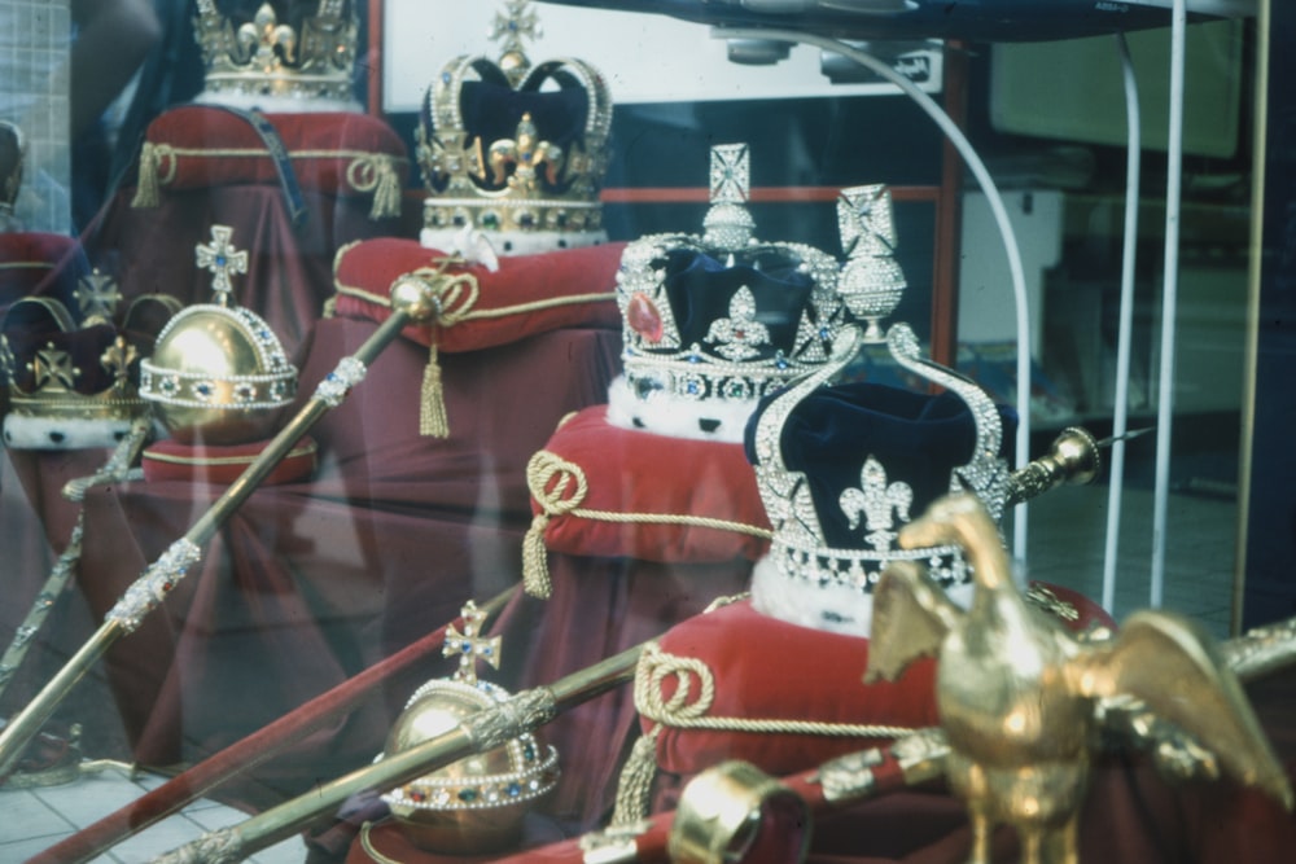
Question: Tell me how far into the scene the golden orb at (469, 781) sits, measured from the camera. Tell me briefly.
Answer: About 1.88 m from the camera.

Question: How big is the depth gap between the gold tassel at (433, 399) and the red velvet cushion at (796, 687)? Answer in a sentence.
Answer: That's about 0.97 m.

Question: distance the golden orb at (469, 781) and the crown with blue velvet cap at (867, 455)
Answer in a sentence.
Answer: That's roughly 0.47 m.

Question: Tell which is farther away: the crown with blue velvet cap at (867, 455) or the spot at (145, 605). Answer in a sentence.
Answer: The spot at (145, 605) is more distant.

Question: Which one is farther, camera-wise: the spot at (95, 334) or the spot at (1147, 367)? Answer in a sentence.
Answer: I'd go with the spot at (95, 334).

